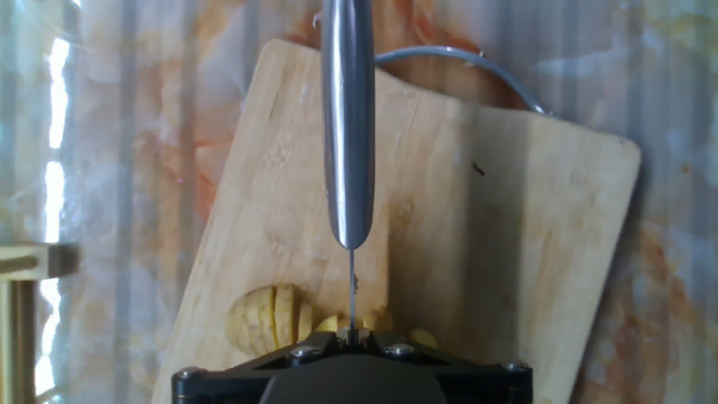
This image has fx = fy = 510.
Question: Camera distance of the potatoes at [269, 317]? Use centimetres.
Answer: 28.5 cm

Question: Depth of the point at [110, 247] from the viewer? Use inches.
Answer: 12.9 in

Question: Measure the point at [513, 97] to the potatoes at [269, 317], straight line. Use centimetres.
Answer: 19.7 cm

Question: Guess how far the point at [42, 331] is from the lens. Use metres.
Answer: 0.328 m

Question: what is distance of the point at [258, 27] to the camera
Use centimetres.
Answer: 32.4 cm

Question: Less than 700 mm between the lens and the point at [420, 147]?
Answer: yes

